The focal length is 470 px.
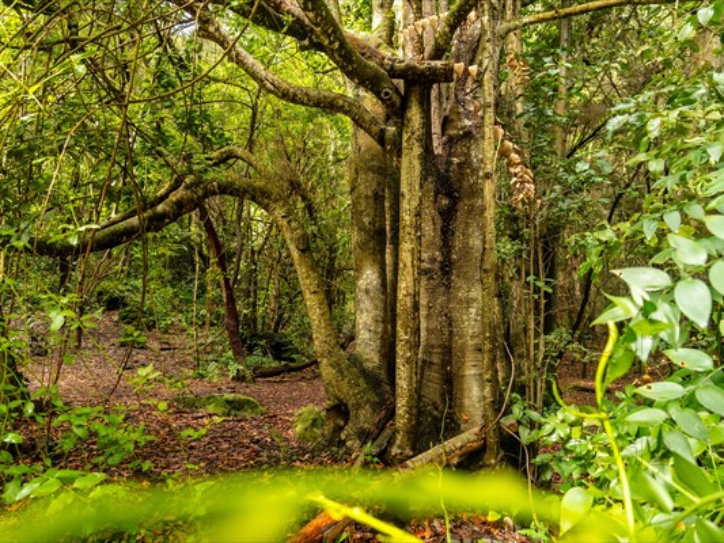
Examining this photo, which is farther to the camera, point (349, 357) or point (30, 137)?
point (349, 357)

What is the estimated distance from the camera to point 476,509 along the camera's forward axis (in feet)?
7.43

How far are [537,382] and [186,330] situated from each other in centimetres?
1037

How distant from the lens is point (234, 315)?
31.3 ft

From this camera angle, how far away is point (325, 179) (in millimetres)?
11070

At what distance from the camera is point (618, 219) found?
27.9 feet

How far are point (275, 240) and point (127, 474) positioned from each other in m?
8.06

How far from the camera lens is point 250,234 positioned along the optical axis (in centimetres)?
1191

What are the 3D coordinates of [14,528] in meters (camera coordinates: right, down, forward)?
(-0.87, 0.65, 1.15)

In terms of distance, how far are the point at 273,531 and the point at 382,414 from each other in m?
3.35

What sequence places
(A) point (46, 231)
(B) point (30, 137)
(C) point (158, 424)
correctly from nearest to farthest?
1. (A) point (46, 231)
2. (B) point (30, 137)
3. (C) point (158, 424)

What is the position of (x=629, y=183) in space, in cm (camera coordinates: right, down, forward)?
(338, -111, 612)

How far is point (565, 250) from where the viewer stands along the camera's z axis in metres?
6.83

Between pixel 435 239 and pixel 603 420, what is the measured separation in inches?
146

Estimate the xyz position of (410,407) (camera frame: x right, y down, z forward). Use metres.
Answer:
(0.37, 1.05, 3.66)

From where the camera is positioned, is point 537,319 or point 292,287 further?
point 292,287

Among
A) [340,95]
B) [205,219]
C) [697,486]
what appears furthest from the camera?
[205,219]

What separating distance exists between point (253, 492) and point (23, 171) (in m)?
3.09

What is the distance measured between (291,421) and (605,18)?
23.7ft

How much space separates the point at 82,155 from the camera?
3.73 metres

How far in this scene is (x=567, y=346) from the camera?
16.6ft

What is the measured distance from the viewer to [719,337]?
1944mm

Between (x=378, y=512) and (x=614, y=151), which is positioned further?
(x=614, y=151)
